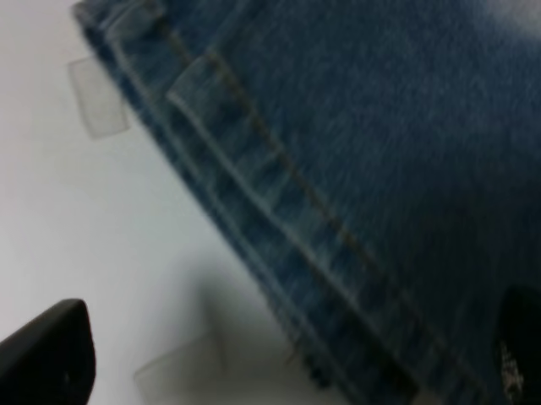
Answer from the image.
The actual distance between pixel [248, 298] and pixel [109, 240] is close to 2 inches.
Pixel [109, 240] lies at roughly 7 inches from the camera.
From the viewpoint of this photo, pixel [128, 359] is 7 inches away.
Pixel [369, 385] lies at roughly 7 inches from the camera.
A string stretched from pixel [128, 359] to pixel [369, 385] would measure 3 inches.
Relative to the camera, pixel [248, 298] sits at a depth of 8 inches.
